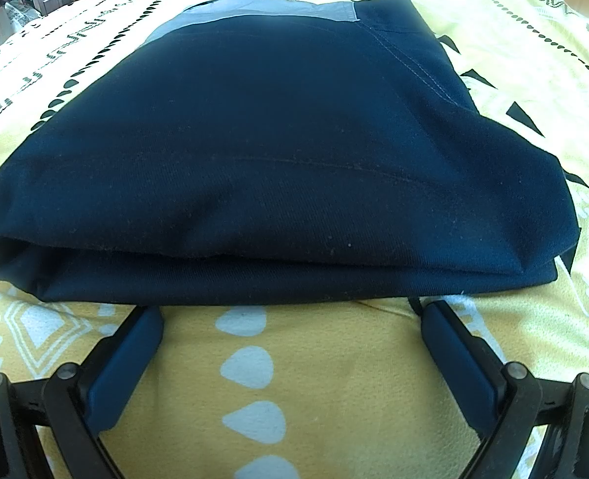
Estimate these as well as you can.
[INFO] point (x=158, y=222) camera distance (inches): 3.1
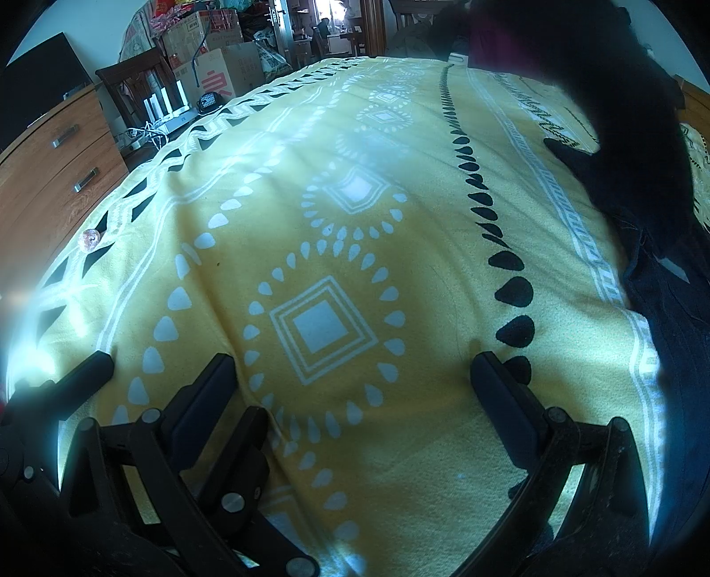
[INFO] point (x=364, y=122) camera distance (inches): 10.3
